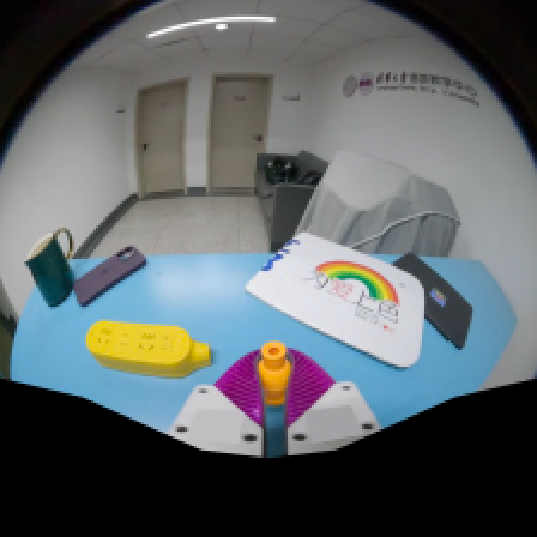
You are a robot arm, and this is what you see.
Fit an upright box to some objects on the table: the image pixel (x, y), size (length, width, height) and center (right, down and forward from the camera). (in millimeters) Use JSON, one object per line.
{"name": "yellow power strip", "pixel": [147, 348], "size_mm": [176, 54, 33], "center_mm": [-150, 97, 198]}

